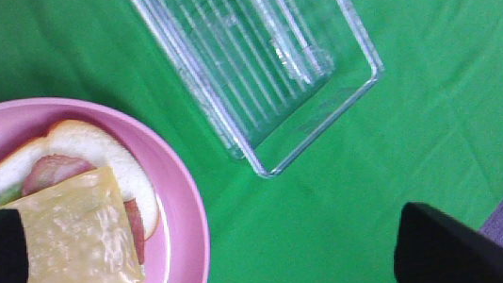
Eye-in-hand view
| Hand cam up/down from the gripper's centerline for the cheese at <76, 245> | Down. |
| estimated depth of the cheese at <76, 245> | 28 cm. |
| the cheese at <76, 245> lateral offset from jaws | 8 cm left. |
